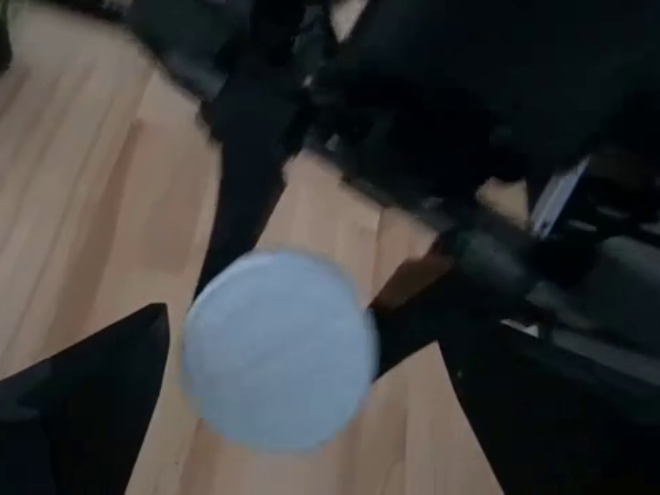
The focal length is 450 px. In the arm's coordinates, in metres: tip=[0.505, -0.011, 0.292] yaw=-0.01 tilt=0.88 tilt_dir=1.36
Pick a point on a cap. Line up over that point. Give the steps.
Cap: pixel (277, 349)
Where the gripper would land: (313, 329)
Error right in the picture ≈ -0.010 m
Error up in the picture ≈ -0.008 m
Picture right, in the arm's axes = (cos(yaw), sin(yaw)) = (cos(-0.01), sin(-0.01)) = (1.000, -0.010)
Picture up, in the arm's axes = (-sin(yaw), cos(yaw)) = (0.010, 1.000)
Move = error right * picture right + error up * picture up = -0.010 * (1.000, -0.010) + (-0.008) * (0.010, 1.000) = (-0.010, -0.008) m
Goal = tip + move = (0.505, -0.011) + (-0.010, -0.008) = (0.495, -0.019) m
Distance to move = sqrt((-0.010)^2 + (-0.008)^2) = 0.013 m
Already lined up (within 0.02 m)? 0.013 < 0.02, so yes
